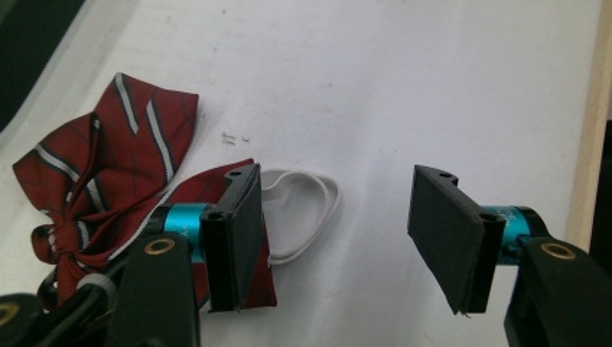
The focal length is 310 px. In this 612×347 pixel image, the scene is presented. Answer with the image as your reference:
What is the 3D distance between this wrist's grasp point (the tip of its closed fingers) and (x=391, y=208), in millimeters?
45

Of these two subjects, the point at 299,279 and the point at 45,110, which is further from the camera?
the point at 45,110

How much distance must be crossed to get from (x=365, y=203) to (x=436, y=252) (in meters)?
0.061

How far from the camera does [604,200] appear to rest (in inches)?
5.31

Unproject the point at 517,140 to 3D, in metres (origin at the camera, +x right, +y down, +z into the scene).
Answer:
(0.099, -0.015, 0.146)

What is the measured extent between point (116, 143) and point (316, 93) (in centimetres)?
11.1

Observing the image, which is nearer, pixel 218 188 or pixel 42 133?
pixel 218 188

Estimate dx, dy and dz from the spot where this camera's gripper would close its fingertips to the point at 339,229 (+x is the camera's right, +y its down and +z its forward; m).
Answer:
(0.006, 0.018, 0.032)

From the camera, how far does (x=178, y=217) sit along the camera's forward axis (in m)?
0.078

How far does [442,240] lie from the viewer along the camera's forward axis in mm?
85

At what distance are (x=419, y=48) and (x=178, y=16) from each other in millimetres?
144

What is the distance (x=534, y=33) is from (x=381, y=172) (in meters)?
0.108

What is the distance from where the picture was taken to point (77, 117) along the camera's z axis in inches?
7.12

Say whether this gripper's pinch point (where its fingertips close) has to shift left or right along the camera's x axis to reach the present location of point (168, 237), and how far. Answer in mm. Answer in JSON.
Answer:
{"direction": "left", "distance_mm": 41}

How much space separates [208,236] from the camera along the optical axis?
0.071 m

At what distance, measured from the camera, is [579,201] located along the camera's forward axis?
136mm

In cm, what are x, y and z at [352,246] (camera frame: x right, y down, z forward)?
(2.1, 3.3, 14.3)

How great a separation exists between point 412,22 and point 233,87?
0.341ft

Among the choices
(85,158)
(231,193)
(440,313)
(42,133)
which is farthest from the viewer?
(42,133)

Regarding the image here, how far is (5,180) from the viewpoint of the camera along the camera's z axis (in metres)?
0.176

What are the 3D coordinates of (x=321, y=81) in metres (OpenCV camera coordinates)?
(0.008, -0.049, 0.167)

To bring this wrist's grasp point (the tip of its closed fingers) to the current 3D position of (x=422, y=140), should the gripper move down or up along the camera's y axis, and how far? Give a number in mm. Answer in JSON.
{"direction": "up", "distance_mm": 23}

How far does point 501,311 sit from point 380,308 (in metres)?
0.050

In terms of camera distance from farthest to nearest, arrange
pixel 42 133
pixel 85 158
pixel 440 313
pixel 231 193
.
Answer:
pixel 42 133 → pixel 85 158 → pixel 440 313 → pixel 231 193

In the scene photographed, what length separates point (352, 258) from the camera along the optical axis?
0.142 meters

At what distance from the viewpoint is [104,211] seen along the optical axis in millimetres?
150

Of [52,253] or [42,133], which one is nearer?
[52,253]
